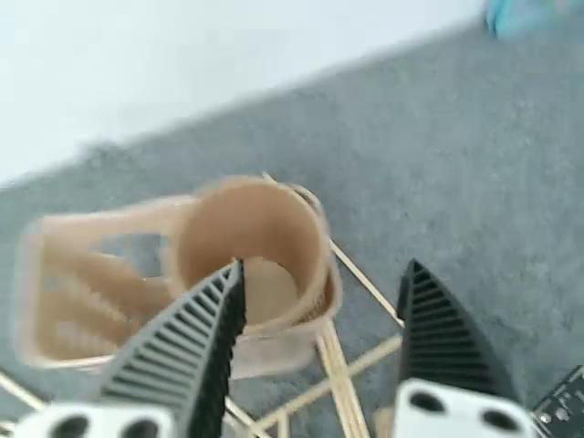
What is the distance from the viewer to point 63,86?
1.186ft

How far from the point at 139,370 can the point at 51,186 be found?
369 mm

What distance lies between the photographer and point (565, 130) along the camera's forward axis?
16.90 inches

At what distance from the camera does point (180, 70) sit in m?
0.397

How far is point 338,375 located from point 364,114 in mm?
262

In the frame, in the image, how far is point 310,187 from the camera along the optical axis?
1.294 feet

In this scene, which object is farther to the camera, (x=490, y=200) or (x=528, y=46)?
(x=528, y=46)

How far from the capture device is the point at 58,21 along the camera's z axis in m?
0.318

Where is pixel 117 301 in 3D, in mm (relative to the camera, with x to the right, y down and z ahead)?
(-121, 56, 288)

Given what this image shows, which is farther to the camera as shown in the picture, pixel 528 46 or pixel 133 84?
pixel 528 46

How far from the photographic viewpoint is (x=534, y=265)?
0.362 meters

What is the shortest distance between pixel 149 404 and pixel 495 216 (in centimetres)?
37.5

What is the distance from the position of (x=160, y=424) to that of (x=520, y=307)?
350 mm

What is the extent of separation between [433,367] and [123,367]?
0.212ft

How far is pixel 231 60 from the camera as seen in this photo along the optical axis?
0.413m

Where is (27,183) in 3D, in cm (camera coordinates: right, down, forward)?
(-25.0, -3.5, 39.3)

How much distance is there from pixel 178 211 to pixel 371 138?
0.254m

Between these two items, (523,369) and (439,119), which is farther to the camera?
(439,119)

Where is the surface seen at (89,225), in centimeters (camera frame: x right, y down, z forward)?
(-10.9, 0.3, 22.5)

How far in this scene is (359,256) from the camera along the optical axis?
36.4 cm

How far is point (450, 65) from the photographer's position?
18.54 inches
